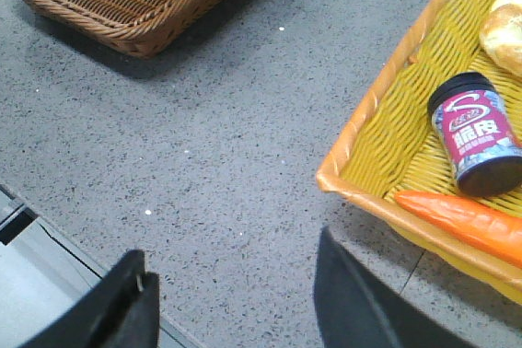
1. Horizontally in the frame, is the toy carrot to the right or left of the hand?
Right.
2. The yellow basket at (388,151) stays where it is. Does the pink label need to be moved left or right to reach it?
Left.
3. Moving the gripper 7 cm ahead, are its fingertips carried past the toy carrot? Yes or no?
No.
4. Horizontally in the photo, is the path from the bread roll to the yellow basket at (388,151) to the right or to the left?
Left.
